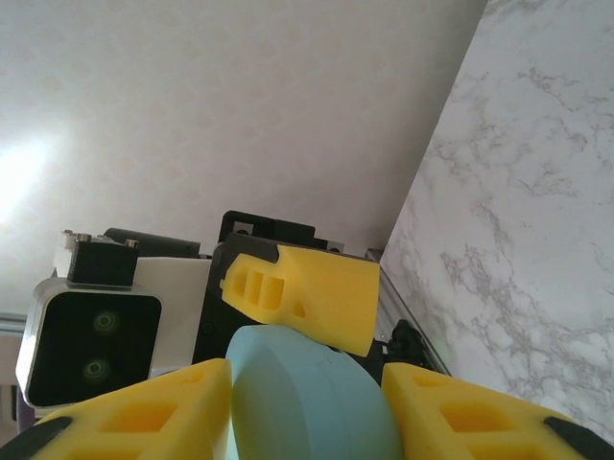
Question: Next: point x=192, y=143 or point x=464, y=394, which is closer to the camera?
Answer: point x=464, y=394

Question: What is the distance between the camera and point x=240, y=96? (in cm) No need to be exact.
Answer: 62 centimetres

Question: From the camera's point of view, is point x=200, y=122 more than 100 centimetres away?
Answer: no

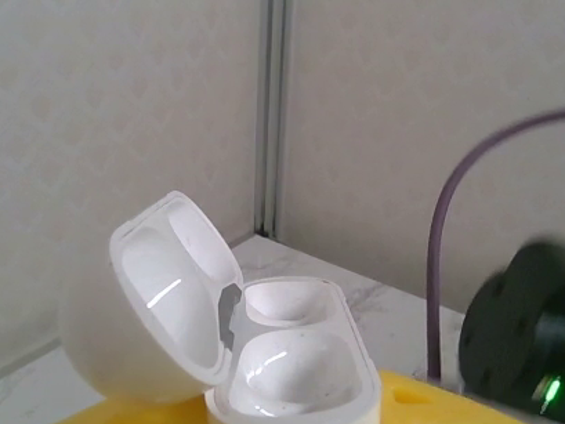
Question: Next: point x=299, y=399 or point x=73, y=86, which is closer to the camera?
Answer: point x=299, y=399

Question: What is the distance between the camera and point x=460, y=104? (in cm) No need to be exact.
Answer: 71 centimetres

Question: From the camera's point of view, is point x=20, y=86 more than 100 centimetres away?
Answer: no

